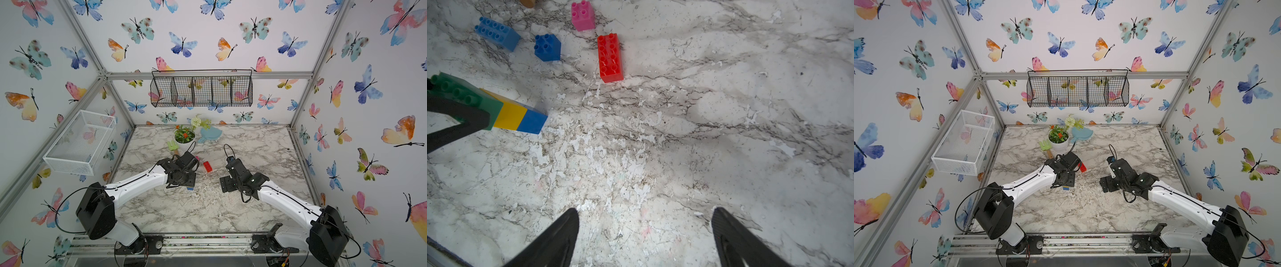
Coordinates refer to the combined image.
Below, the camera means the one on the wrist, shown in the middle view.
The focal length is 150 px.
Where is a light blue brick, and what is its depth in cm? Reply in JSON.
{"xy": [497, 34], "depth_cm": 25.1}
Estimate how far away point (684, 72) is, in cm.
23.0
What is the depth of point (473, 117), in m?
0.126
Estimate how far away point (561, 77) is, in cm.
25.3
